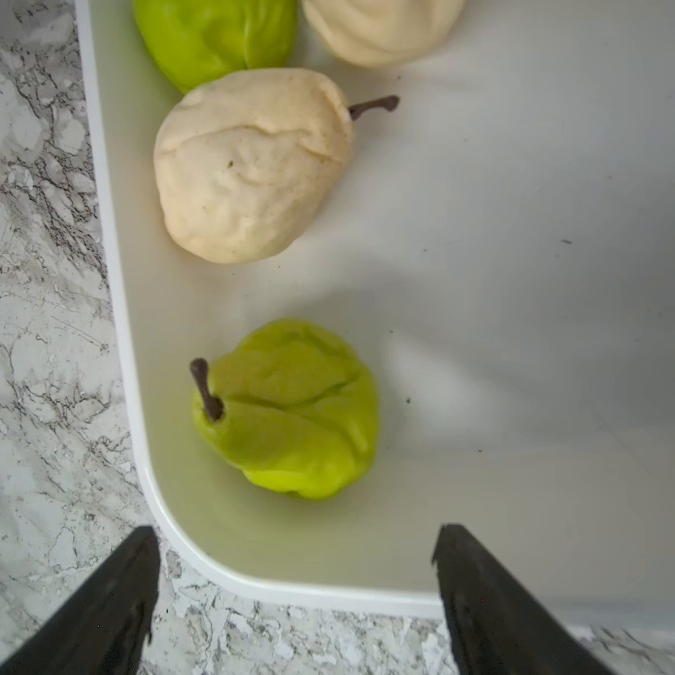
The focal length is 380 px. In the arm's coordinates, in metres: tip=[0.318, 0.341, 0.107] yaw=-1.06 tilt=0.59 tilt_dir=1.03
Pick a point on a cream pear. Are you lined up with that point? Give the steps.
Cream pear: at (251, 166)
Where the gripper would land: (330, 487)
Offset right in the image ≈ -0.024 m
Offset up in the image ≈ 0.108 m
Image right, in the arm's axes = (cos(yaw), sin(yaw)) = (cos(-1.06), sin(-1.06)) = (0.489, -0.872)
Image up, in the arm's axes = (-sin(yaw), cos(yaw)) = (0.872, 0.489)
Move = offset right × image right + offset up × image up = -0.024 × (0.489, -0.872) + 0.108 × (0.872, 0.489) = (0.082, 0.074) m
New position = tip + move = (0.318, 0.341) + (0.082, 0.074) = (0.400, 0.415) m
Length of the move = √(0.082² + 0.074²) = 0.110 m
Lined up (within 0.02 m)? 0.110 ≥ 0.02, so no
